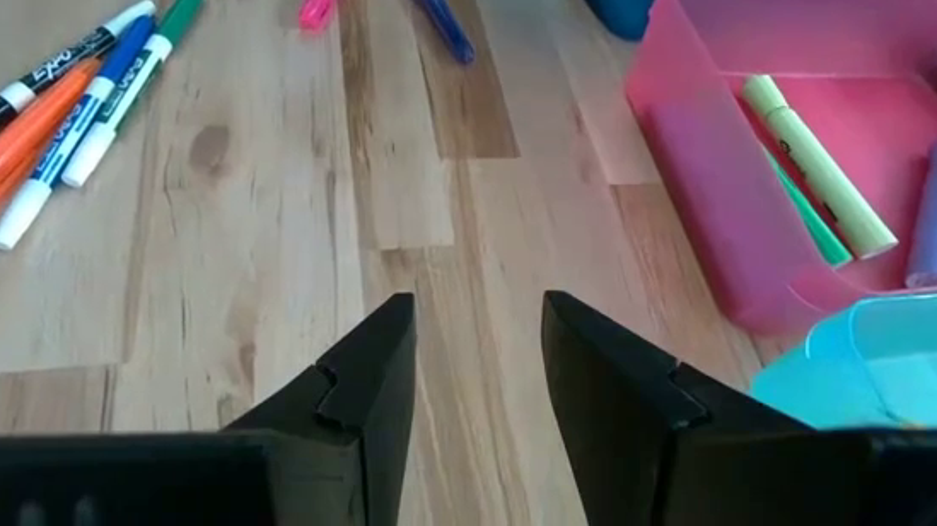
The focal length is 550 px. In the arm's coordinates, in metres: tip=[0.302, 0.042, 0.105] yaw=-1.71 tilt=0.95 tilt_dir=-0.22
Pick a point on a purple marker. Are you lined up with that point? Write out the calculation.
Purple marker: at (931, 263)
Spot straight below the gripper: (425, 442)
Error right in the image ≈ 0.254 m
Error up in the image ≈ 0.089 m
Image right, in the arm's axes = (cos(yaw), sin(yaw)) = (cos(-1.71), sin(-1.71)) = (-0.139, -0.990)
Image up, in the arm's axes = (-sin(yaw), cos(yaw)) = (0.990, -0.139)
Move = error right × image right + error up × image up = 0.254 × (-0.139, -0.990) + 0.089 × (0.990, -0.139) = (0.053, -0.264) m
Goal = tip + move = (0.302, 0.042) + (0.053, -0.264) = (0.355, -0.222) m
Length of the move = √(0.053² + (-0.264)²) = 0.269 m
Lined up (within 0.02 m)? 0.269 ≥ 0.02, so no
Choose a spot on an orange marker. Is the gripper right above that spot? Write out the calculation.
Orange marker: at (2, 166)
Spot straight below the gripper: (425, 442)
Error right in the image ≈ -0.181 m
Error up in the image ≈ 0.100 m
Image right, in the arm's axes = (cos(yaw), sin(yaw)) = (cos(-1.71), sin(-1.71)) = (-0.139, -0.990)
Image up, in the arm's axes = (-sin(yaw), cos(yaw)) = (0.990, -0.139)
Move = error right × image right + error up × image up = -0.181 × (-0.139, -0.990) + 0.100 × (0.990, -0.139) = (0.124, 0.165) m
Goal = tip + move = (0.302, 0.042) + (0.124, 0.165) = (0.426, 0.207) m
Length of the move = √(0.124² + 0.165²) = 0.206 m
Lined up (within 0.02 m)? 0.206 ≥ 0.02, so no
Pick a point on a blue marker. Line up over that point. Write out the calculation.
Blue marker: at (36, 190)
Spot straight below the gripper: (425, 442)
Error right in the image ≈ -0.164 m
Error up in the image ≈ 0.090 m
Image right, in the arm's axes = (cos(yaw), sin(yaw)) = (cos(-1.71), sin(-1.71)) = (-0.139, -0.990)
Image up, in the arm's axes = (-sin(yaw), cos(yaw)) = (0.990, -0.139)
Move = error right × image right + error up × image up = -0.164 × (-0.139, -0.990) + 0.090 × (0.990, -0.139) = (0.112, 0.150) m
Goal = tip + move = (0.302, 0.042) + (0.112, 0.150) = (0.414, 0.192) m
Length of the move = √(0.112² + 0.150²) = 0.187 m
Lined up to begin with (within 0.02 m)? 0.187 ≥ 0.02, so no
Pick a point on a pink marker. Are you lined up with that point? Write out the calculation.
Pink marker: at (316, 5)
Spot straight below the gripper: (425, 442)
Error right in the image ≈ -0.065 m
Error up in the image ≈ 0.228 m
Image right, in the arm's axes = (cos(yaw), sin(yaw)) = (cos(-1.71), sin(-1.71)) = (-0.139, -0.990)
Image up, in the arm's axes = (-sin(yaw), cos(yaw)) = (0.990, -0.139)
Move = error right × image right + error up × image up = -0.065 × (-0.139, -0.990) + 0.228 × (0.990, -0.139) = (0.235, 0.033) m
Goal = tip + move = (0.302, 0.042) + (0.235, 0.033) = (0.537, 0.075) m
Length of the move = √(0.235² + 0.033²) = 0.237 m
Lined up (within 0.02 m)? 0.237 ≥ 0.02, so no
